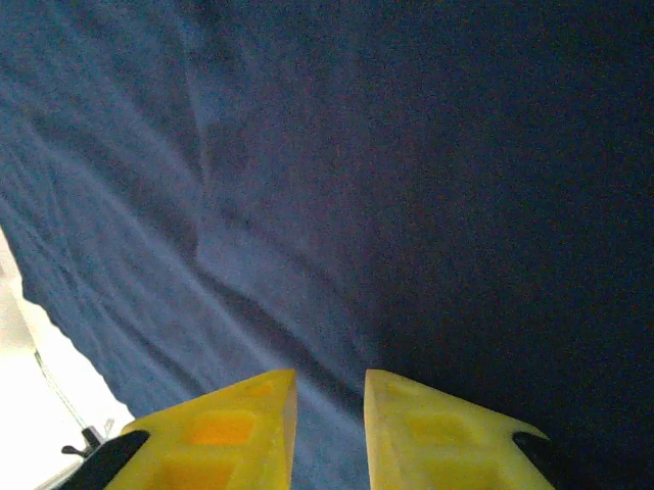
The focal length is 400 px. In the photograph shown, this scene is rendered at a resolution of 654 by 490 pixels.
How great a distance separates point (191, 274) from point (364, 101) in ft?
0.33

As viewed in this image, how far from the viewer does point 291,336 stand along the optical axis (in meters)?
0.12

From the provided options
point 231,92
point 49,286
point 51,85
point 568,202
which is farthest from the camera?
point 49,286

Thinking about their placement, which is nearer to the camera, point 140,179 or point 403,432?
point 403,432

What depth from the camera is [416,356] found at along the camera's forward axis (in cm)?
8.9

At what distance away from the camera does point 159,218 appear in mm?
153

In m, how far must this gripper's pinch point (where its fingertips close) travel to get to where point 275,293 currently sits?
0.03

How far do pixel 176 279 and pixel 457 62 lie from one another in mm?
136

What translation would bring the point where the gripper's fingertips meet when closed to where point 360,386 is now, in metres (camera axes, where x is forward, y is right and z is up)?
(0.011, 0.008, -0.003)

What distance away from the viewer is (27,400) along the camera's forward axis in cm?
70.6

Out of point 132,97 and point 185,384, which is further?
point 185,384

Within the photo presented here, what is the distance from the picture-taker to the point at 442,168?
0.07m

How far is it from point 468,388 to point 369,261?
3.3 cm

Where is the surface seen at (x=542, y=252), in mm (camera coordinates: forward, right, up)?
(63, 34, -1)

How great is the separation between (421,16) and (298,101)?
32 millimetres

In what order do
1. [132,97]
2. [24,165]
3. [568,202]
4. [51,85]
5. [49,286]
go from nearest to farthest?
[568,202], [132,97], [51,85], [24,165], [49,286]

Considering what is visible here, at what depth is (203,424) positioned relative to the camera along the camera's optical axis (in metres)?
0.07

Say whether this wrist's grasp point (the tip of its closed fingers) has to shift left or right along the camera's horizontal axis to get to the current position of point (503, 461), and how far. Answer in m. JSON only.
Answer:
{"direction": "right", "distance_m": 0.024}

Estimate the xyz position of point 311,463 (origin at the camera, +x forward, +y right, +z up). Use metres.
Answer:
(0.136, -0.005, -0.075)

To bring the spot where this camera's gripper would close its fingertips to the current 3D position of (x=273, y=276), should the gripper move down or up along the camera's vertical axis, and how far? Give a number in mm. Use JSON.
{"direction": "up", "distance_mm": 25}

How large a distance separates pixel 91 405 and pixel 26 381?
13.62 inches

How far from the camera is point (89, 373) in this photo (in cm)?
39.0

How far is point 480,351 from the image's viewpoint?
0.08 metres

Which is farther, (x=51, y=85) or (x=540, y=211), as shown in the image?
(x=51, y=85)

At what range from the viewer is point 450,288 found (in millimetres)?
77

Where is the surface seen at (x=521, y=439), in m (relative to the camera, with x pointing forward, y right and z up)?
(0.062, 0.031, -0.030)
